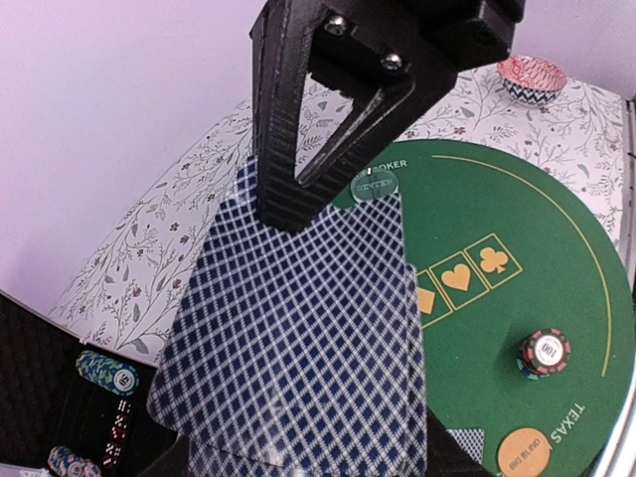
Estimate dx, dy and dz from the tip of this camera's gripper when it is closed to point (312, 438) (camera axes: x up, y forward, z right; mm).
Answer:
(9, -31, -1)

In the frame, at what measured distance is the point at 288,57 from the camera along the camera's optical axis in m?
0.09

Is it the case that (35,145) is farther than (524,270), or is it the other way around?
(35,145)

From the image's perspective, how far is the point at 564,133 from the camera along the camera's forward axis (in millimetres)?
398

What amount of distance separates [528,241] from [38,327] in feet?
1.93

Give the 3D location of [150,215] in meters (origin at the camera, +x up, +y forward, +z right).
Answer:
(0.033, 0.533, -0.282)

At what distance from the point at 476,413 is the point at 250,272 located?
27.1 centimetres

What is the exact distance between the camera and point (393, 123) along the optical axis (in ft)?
0.35

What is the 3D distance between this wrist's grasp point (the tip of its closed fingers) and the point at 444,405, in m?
0.23

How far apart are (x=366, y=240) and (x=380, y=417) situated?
0.05 m

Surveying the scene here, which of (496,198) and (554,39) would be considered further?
(554,39)

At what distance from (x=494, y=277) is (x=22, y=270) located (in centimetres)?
68.4

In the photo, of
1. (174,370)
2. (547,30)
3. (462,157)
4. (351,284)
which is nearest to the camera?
(174,370)

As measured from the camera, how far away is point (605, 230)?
0.987 feet

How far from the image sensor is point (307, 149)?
51.3 cm

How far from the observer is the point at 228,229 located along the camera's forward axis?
3.67 inches

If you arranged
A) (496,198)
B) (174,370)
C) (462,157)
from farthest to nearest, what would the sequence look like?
(462,157)
(496,198)
(174,370)

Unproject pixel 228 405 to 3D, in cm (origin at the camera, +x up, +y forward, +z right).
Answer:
(-3.6, 6.4, -1.8)

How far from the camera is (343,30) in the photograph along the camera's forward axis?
0.286ft

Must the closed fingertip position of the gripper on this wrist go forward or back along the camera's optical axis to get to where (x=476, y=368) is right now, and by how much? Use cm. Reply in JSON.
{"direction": "forward", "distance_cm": 17.8}

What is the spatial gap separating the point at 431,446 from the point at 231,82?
702mm

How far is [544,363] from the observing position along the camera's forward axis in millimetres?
220

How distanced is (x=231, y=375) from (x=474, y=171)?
16.37 inches

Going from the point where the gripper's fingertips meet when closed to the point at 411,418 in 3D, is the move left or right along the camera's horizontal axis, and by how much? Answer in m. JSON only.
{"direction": "right", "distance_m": 0.021}

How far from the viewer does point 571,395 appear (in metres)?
0.22

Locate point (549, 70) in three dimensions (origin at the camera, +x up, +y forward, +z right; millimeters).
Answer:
(271, 422, 385)

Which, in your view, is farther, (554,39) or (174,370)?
(554,39)
